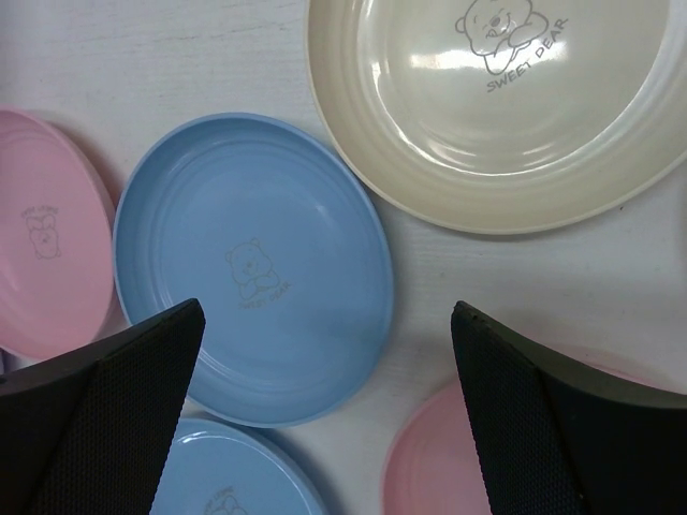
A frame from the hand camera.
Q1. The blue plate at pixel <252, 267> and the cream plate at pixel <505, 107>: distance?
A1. 17.9 cm.

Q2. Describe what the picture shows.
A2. Several blue, pink and cream plates with bear drawings lie on a pale surface, with two dark gripper fingers reaching in from the lower sides.

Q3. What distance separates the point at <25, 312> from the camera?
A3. 36.3 cm.

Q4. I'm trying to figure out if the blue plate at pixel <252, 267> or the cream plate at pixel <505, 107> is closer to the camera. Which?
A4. The cream plate.

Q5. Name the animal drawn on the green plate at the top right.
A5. The plate is cream; it shows a bear.

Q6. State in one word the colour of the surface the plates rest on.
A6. White

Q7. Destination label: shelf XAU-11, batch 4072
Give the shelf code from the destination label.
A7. XAU-11

